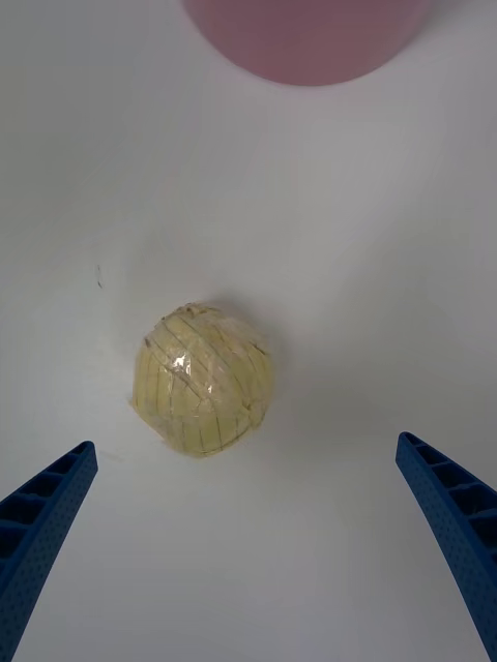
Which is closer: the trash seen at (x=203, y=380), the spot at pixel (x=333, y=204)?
the trash seen at (x=203, y=380)

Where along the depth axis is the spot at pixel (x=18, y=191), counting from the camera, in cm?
approximately 22.4 centimetres

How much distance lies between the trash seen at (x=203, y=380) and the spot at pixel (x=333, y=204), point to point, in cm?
approximately 12.7 centimetres

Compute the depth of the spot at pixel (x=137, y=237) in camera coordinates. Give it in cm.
approximately 22.4 centimetres

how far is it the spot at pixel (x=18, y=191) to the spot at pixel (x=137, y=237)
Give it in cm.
approximately 7.1 centimetres

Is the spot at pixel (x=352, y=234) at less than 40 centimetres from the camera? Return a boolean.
true

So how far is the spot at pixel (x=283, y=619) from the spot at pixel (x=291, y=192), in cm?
approximately 23.9 centimetres

